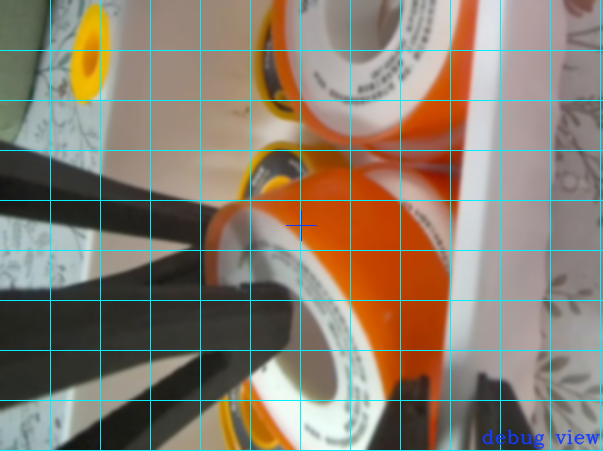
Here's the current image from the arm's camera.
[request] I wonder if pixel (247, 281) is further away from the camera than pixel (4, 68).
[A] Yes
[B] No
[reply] B
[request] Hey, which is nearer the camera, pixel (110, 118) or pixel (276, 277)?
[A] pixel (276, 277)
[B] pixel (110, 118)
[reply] A
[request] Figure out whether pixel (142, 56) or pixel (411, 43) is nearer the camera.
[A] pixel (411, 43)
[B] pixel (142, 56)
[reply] A
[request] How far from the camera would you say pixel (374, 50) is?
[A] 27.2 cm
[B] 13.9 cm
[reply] B
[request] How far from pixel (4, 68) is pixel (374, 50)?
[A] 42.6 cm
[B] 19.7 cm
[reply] A
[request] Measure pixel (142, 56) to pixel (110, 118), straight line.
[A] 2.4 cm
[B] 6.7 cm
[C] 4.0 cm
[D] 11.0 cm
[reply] A
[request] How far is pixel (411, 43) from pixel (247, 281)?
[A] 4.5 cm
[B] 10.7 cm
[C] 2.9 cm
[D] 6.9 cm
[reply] D
